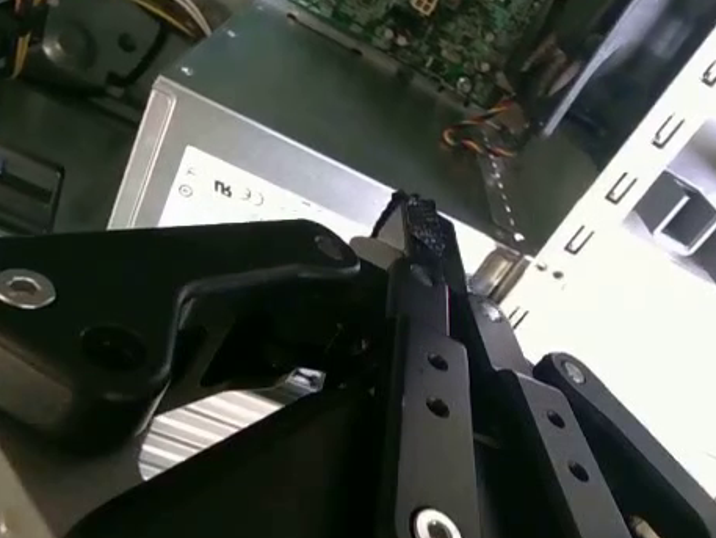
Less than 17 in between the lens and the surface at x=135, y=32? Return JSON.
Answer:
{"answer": true}
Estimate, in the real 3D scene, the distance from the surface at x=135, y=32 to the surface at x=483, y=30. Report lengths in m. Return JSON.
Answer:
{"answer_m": 0.189}
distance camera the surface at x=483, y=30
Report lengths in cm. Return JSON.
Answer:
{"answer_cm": 32.0}
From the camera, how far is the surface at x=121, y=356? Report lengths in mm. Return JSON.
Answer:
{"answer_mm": 72}
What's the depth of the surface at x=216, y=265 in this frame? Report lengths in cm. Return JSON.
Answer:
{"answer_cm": 9.2}
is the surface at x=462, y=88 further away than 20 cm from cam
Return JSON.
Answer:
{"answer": true}
